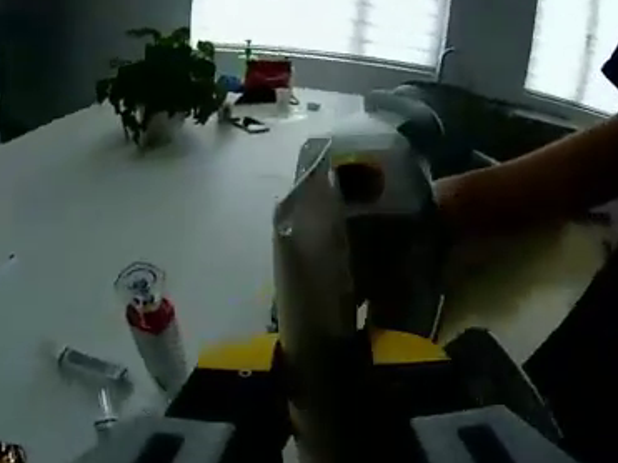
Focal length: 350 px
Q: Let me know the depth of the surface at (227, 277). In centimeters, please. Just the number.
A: 53.0
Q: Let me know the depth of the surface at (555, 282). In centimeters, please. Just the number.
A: 170.8
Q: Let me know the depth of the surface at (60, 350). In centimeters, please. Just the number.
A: 32.7
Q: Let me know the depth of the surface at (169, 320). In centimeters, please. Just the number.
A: 29.3
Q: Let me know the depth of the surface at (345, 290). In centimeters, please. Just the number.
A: 10.1
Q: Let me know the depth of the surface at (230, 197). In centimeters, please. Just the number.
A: 73.9
